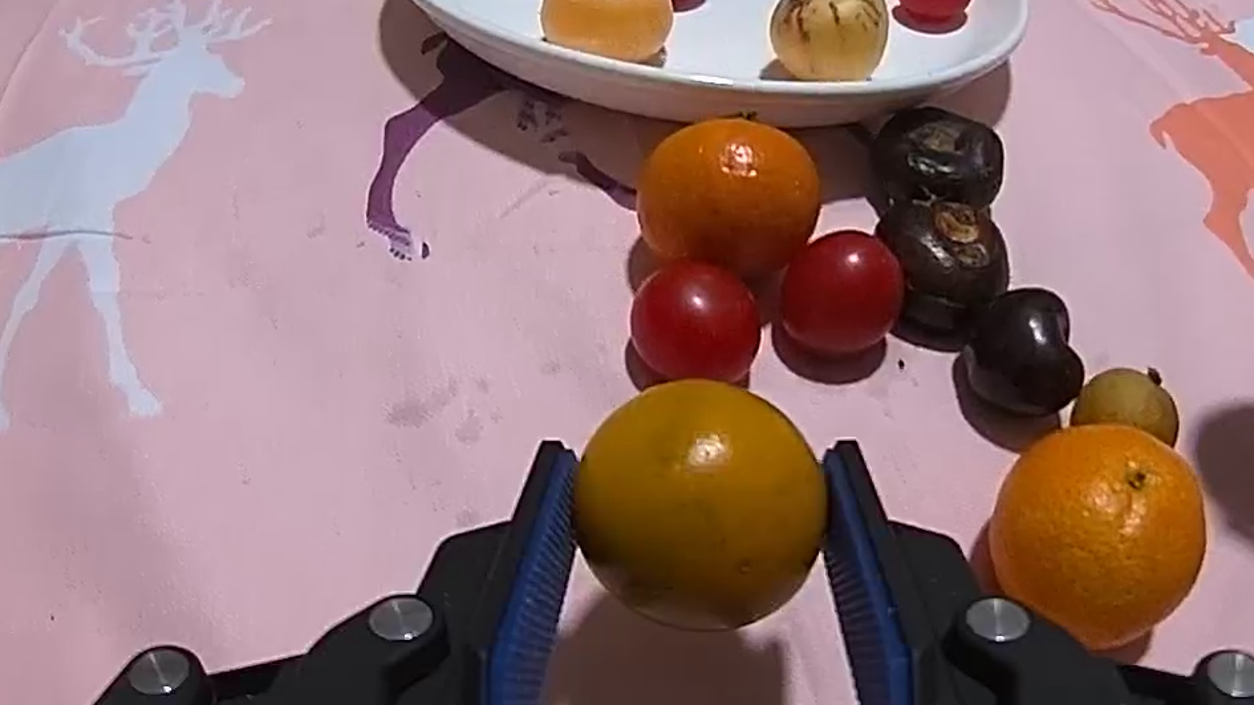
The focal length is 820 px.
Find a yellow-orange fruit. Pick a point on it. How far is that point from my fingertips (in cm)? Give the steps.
Where the fingertips would meet: pixel (693, 478), depth ≈ 13.1 cm
Yellow-orange fruit: pixel (699, 503), depth ≈ 10.3 cm
Ahead = object depth - fingertip depth = 10.3 - 13.1 = -2.8 cm
Right of the fingertips ≈ 0.1 cm
Down from the fingertips ≈ -0.4 cm
Straight-line distance = √(ahead² + right² + down²) = √((-2.8)² + 0.1² + (-0.4)²) = 2.8 cm
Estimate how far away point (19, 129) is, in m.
0.236
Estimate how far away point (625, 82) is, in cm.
22.2
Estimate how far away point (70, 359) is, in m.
0.172
